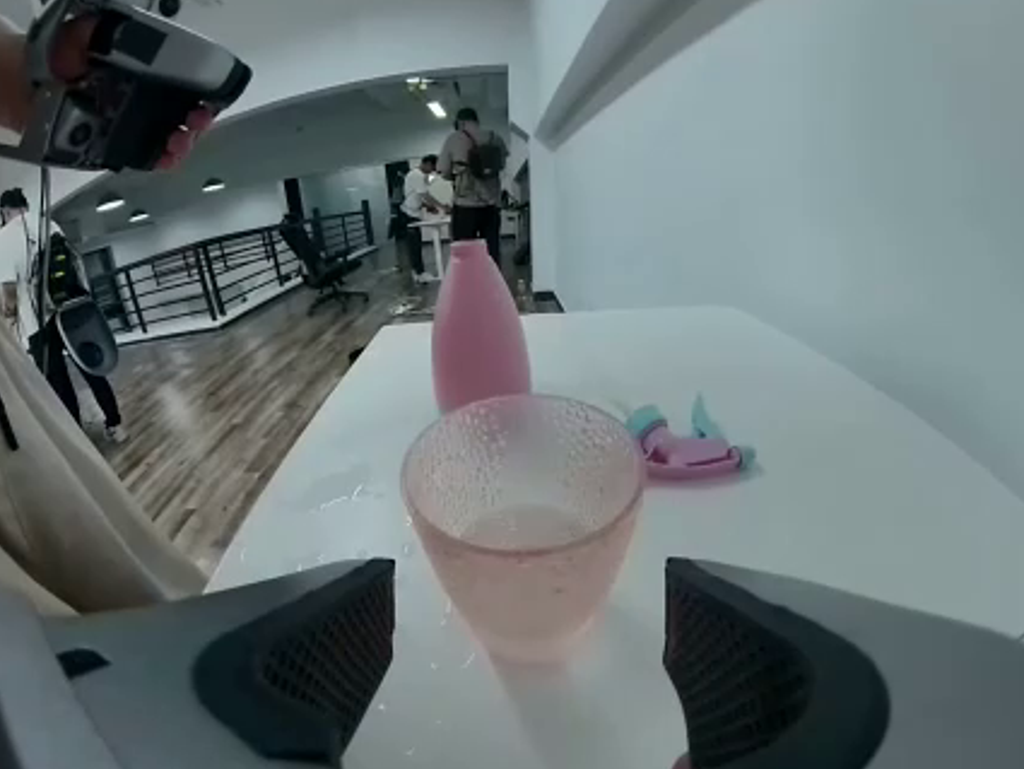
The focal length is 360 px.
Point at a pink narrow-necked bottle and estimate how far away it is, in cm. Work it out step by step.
Location: (478, 329)
Opposite edges: (433, 327), (520, 319)
Span in pixels = √((520 - 433)² + (327 - 319)²) = 87 px
Actual span ≈ 6.7 cm
Distance = focal length · actual span / span in pixels = 360 · 6.7 / 87 = 27.7 cm
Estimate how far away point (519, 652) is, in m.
0.142
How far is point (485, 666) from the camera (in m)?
0.145
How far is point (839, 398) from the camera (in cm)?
31.5
